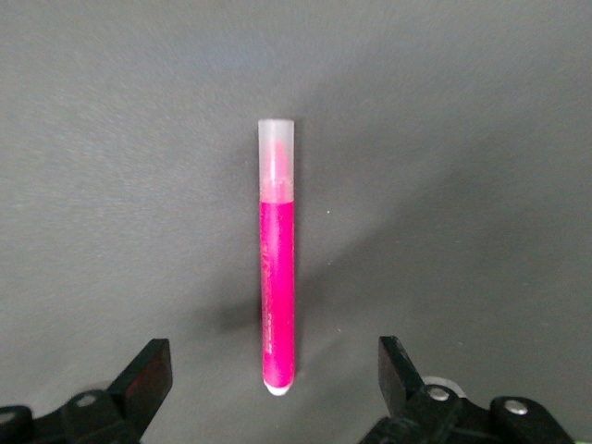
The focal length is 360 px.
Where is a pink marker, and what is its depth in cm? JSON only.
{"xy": [276, 133], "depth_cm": 16.3}
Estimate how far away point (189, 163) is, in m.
0.167
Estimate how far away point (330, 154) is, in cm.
17.1
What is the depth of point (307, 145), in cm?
17.0
